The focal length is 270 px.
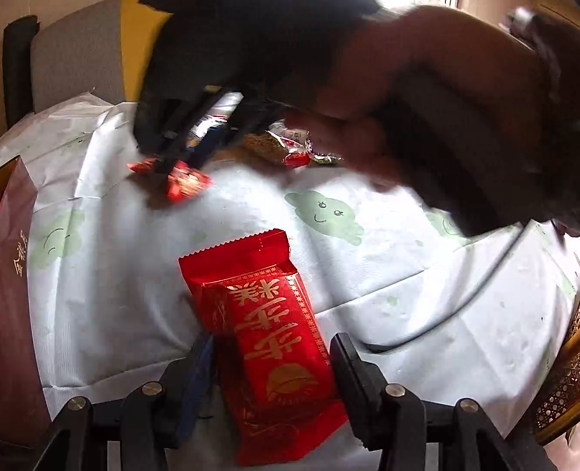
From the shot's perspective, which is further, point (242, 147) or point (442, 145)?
point (242, 147)

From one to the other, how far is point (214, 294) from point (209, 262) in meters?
0.020

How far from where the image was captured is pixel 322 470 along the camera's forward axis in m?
0.079

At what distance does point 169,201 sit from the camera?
187mm

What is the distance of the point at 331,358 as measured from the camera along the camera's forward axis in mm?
104

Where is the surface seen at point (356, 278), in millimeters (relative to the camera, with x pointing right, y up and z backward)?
(41, -26, -158)

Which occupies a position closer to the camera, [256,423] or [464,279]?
[256,423]

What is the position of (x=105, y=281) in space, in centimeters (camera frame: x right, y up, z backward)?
(-11.2, -2.5, -13.2)

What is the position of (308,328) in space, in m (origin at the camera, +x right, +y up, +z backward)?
(0.008, -0.040, -0.109)

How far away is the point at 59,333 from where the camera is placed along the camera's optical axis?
0.102 metres

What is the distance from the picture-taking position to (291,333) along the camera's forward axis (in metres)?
0.106

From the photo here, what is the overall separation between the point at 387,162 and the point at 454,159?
0.024 metres

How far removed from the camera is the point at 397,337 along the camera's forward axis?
0.432ft

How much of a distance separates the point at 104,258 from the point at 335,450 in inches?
6.83

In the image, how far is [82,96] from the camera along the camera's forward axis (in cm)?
53.6

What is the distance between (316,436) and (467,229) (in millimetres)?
100

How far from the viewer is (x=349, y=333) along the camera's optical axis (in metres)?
0.130

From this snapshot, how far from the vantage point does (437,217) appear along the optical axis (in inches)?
8.89

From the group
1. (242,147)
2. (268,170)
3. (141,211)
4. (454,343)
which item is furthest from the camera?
(242,147)

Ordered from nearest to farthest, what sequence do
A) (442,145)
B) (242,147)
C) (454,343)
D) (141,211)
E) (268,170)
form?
1. (442,145)
2. (454,343)
3. (141,211)
4. (268,170)
5. (242,147)

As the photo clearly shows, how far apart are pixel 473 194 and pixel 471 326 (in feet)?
0.393

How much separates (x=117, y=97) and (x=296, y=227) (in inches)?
35.99

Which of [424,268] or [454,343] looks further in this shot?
[424,268]
